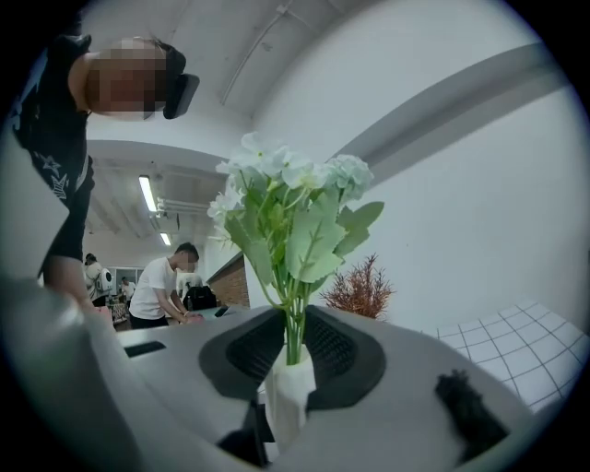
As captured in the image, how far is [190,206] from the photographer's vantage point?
9.194 feet

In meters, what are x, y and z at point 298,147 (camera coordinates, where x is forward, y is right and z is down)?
(0.733, 0.005, -0.515)

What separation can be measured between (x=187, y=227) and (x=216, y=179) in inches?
99.92

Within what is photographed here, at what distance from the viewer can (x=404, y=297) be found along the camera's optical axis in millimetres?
435

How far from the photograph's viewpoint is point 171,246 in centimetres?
449.8

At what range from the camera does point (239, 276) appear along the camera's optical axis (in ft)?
6.77

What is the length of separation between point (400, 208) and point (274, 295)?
0.85m

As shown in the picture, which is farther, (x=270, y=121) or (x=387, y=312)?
(x=270, y=121)

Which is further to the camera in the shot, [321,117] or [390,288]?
[321,117]

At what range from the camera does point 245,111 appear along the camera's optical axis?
1481 millimetres

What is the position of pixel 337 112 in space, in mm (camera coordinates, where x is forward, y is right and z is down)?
(517, 192, -583)

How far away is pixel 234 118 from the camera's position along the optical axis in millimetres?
1378

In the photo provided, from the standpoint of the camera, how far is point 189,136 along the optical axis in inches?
36.87

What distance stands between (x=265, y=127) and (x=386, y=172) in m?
1.21

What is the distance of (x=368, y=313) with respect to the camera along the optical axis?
34.8 cm

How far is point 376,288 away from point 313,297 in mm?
503

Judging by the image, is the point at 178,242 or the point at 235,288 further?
the point at 178,242

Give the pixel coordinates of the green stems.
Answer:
[296, 327]
